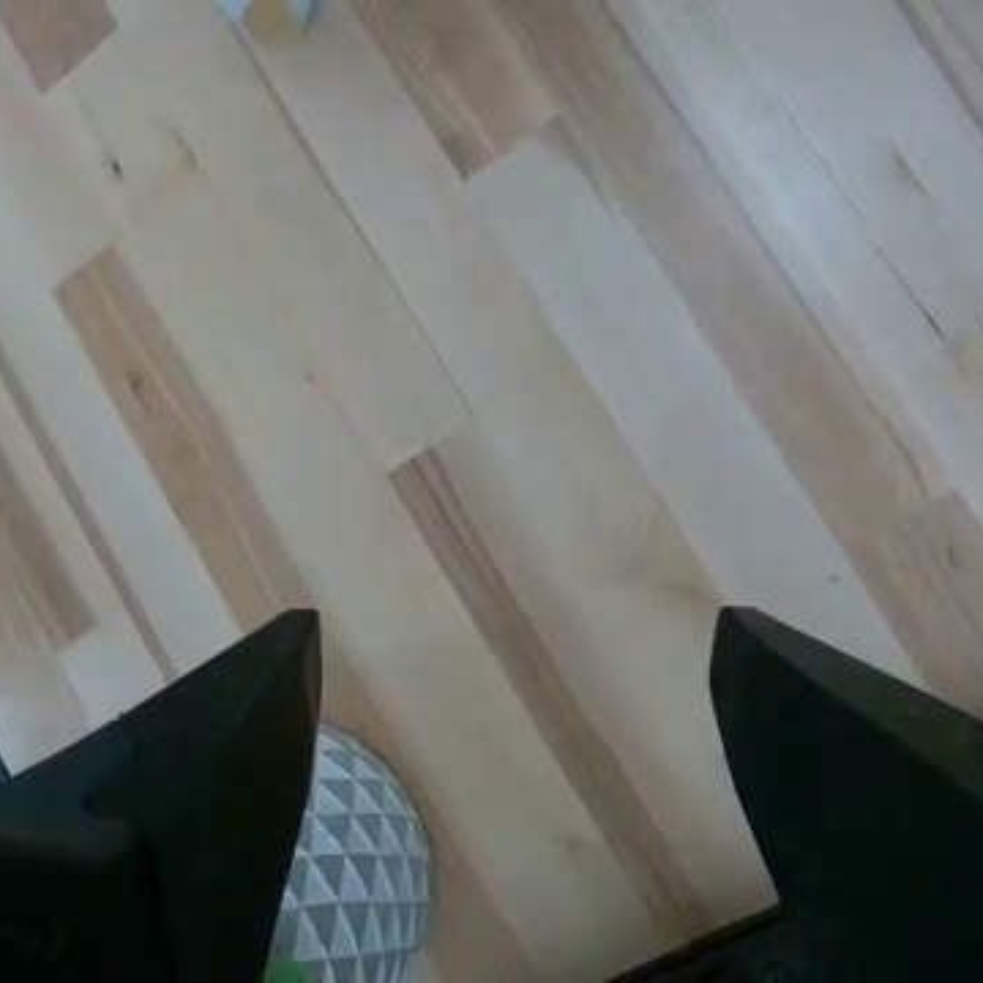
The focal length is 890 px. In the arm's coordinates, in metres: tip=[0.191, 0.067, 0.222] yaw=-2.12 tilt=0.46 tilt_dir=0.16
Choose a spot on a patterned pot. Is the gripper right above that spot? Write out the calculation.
Patterned pot: pixel (353, 918)
Spot straight below the gripper: (661, 538)
Gap right in the picture ≈ -0.087 m
Gap up in the picture ≈ -0.117 m
Picture right, in the arm's axes = (cos(yaw), sin(yaw)) = (cos(-2.12), sin(-2.12)) = (-0.522, -0.853)
Picture up, in the arm's axes = (-sin(yaw), cos(yaw)) = (0.853, -0.522)
Move = gap right × picture right + gap up × picture up = -0.087 × (-0.522, -0.853) + (-0.117) × (0.853, -0.522) = (-0.054, 0.135) m
Goal = tip + move = (0.191, 0.067) + (-0.054, 0.135) = (0.137, 0.202) m
Distance to move = √((-0.054)² + 0.135²) = 0.145 m
Lined up (within 0.02 m)? 0.145 ≥ 0.02, so no
